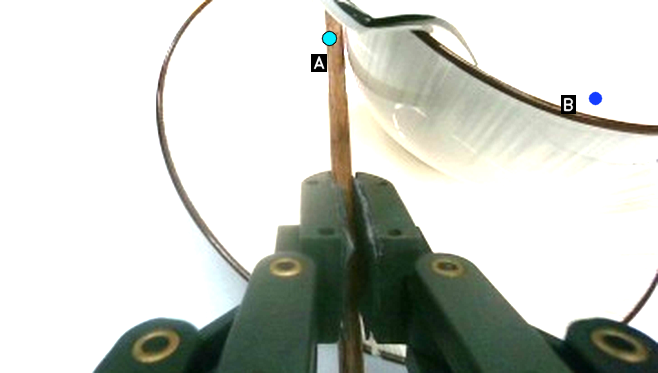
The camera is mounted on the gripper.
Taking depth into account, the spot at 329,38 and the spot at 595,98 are 97 millimetres apart.
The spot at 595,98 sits 143 millimetres from the camera.
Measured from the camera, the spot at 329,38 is 142 millimetres away.
